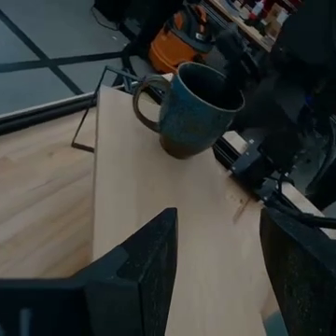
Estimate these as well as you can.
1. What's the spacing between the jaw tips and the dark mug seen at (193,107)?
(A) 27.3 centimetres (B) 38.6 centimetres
A
